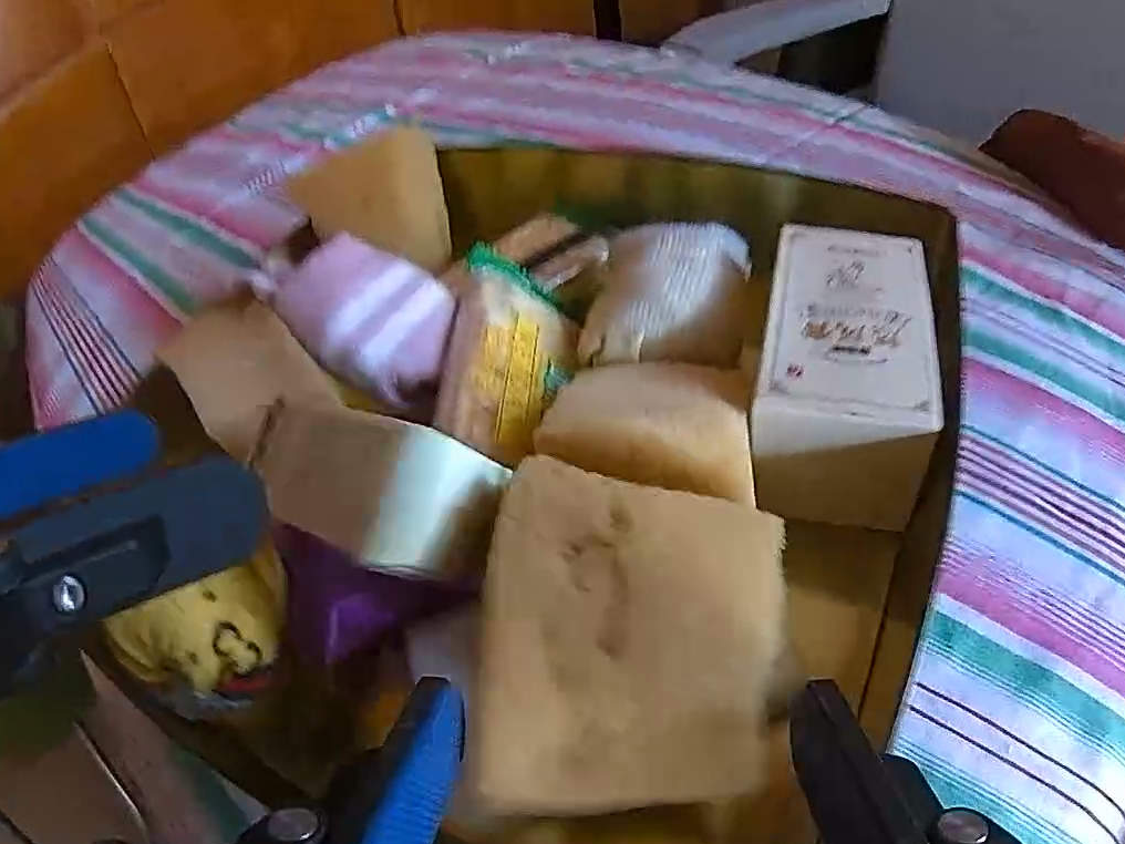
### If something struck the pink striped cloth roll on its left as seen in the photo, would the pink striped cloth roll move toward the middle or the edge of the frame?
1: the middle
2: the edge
1

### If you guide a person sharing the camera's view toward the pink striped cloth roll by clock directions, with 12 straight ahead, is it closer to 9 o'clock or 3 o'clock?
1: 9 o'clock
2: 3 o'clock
1

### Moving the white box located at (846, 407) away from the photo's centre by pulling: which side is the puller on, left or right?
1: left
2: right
2

